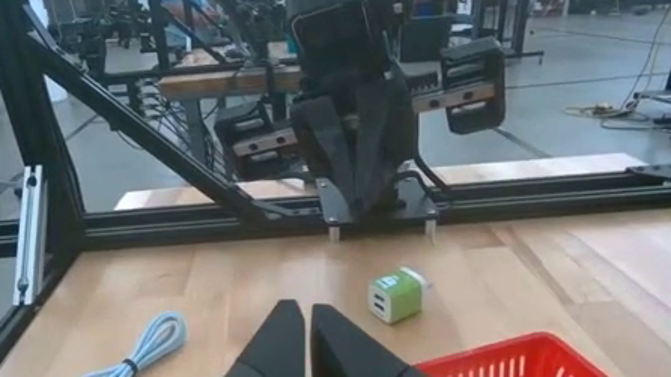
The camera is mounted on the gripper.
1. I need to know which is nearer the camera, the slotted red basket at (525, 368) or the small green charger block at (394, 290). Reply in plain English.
Comparing the slotted red basket at (525, 368) and the small green charger block at (394, 290), the smaller distance from the camera belongs to the slotted red basket.
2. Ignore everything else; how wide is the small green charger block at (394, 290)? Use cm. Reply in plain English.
The small green charger block at (394, 290) has a width of 5.1 cm.
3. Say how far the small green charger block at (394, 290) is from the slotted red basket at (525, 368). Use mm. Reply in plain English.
Taking depth into account, the small green charger block at (394, 290) and the slotted red basket at (525, 368) are 120 mm apart.
